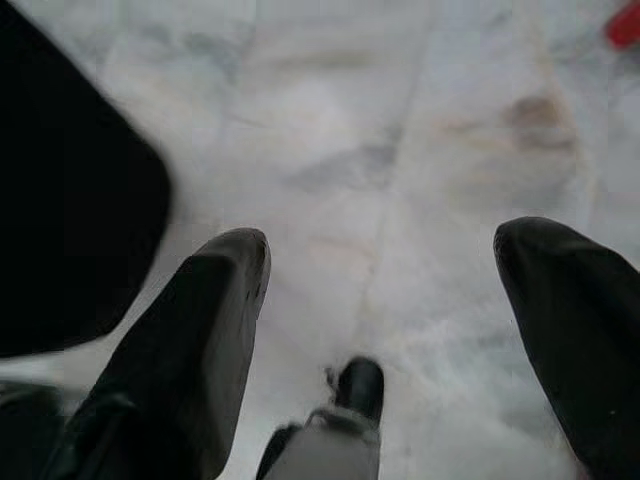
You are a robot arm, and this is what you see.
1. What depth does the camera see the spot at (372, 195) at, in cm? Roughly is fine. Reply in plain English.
Depth: 65 cm.
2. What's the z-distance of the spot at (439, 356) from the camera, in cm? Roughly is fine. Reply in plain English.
Roughly 60 cm.
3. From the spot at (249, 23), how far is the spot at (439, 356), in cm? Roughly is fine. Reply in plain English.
Somewhere around 68 cm.
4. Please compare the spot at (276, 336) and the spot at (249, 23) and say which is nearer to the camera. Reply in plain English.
The spot at (276, 336) is closer.
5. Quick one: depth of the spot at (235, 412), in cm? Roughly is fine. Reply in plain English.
It's about 8 cm away.
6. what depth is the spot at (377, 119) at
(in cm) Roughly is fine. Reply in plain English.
68 cm from the camera.
